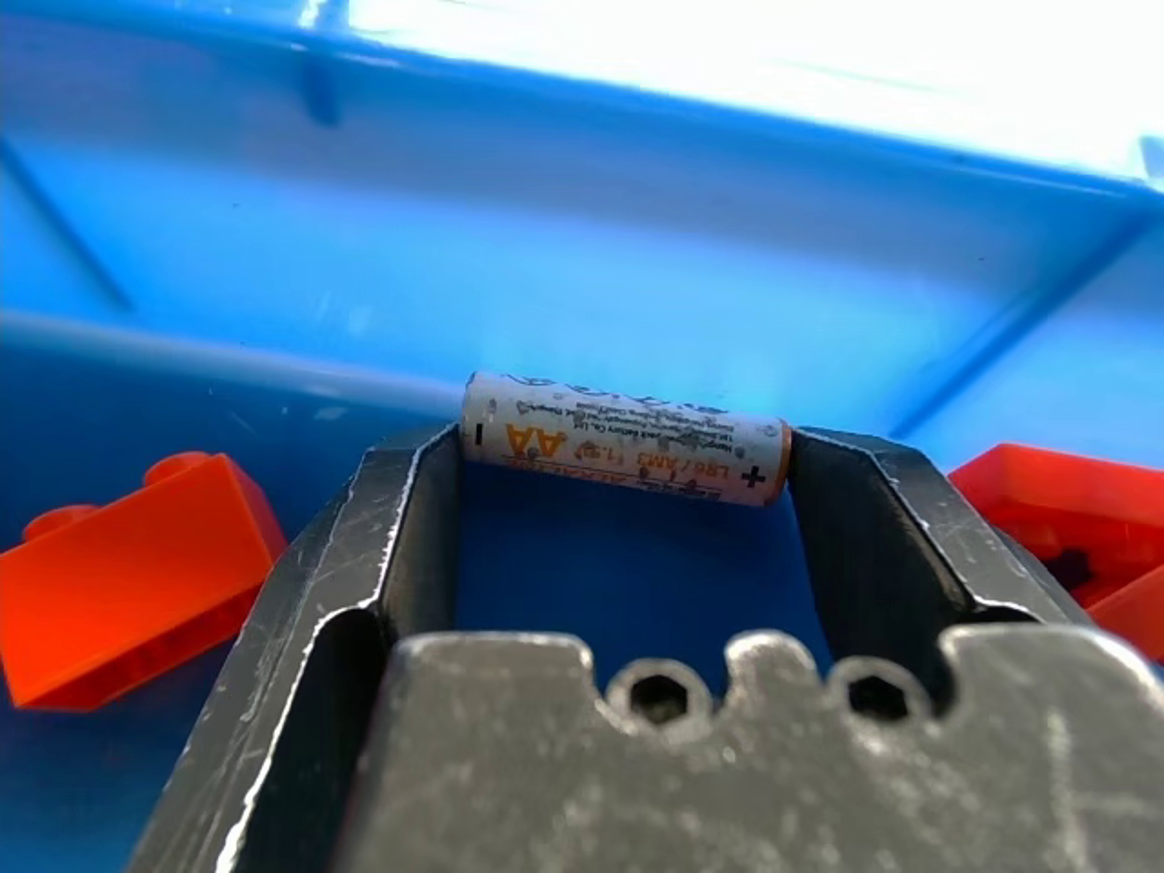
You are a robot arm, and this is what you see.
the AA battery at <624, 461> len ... 46 millimetres
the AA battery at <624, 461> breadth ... 12 millimetres
